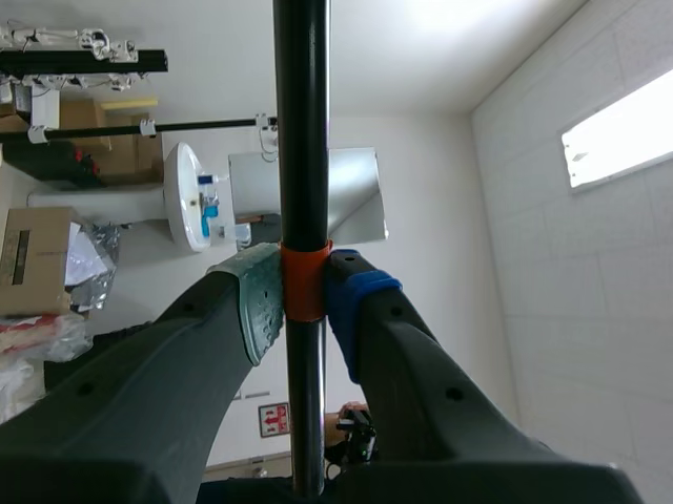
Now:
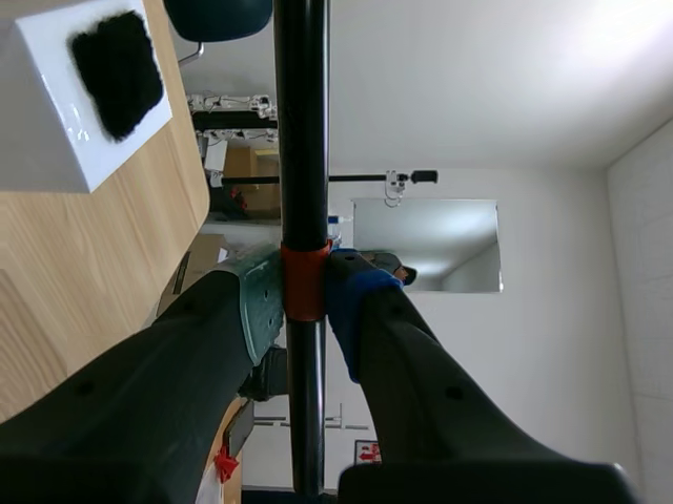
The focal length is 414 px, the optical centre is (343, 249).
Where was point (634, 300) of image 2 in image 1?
[501, 234]
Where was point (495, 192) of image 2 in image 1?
[372, 139]
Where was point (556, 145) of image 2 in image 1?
[427, 90]
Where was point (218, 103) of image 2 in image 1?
[33, 38]
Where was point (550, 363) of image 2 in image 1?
[435, 301]
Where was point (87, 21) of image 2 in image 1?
out of view
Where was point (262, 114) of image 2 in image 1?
[98, 55]
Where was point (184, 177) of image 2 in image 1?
out of view
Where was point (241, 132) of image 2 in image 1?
[76, 79]
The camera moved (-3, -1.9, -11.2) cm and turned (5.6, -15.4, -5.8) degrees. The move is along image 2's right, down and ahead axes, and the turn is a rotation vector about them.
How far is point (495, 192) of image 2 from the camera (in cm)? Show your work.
In image 1: (372, 139)
Lens distortion: small
With the camera's turn undone = (372, 139) rotated by (-5.6, 15.4, 5.8) degrees = (497, 186)
Shift in y = 186 - 192 = -6 px, too small to triangulate
Estimated depth ≈ 275.8 cm
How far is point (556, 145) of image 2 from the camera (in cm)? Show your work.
In image 1: (427, 90)
Lens distortion: small
With the camera's turn undone = (427, 90) rotated by (-5.6, 15.4, 5.8) degrees = (563, 137)
Shift in y = 137 - 145 = -8 px, too small to triangulate
Estimated depth ≈ 241.1 cm
